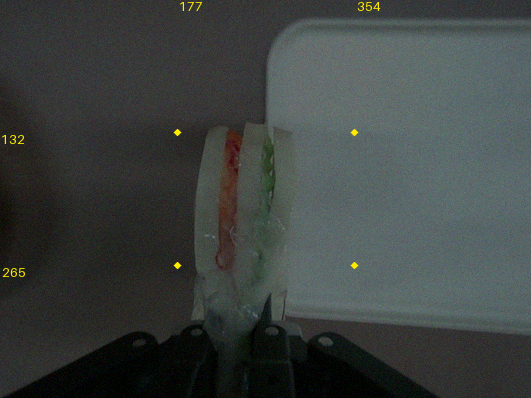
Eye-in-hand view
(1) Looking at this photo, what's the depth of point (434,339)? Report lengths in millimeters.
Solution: 326 mm, roughly.
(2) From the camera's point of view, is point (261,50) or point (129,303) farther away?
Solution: Point (129,303) is further away.
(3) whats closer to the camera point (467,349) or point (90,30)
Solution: point (90,30)
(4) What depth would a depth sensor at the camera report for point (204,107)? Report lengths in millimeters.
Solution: Its depth is about 276 mm.
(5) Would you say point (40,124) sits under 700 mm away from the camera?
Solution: Yes.
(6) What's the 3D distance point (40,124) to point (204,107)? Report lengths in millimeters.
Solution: Close to 156 mm.
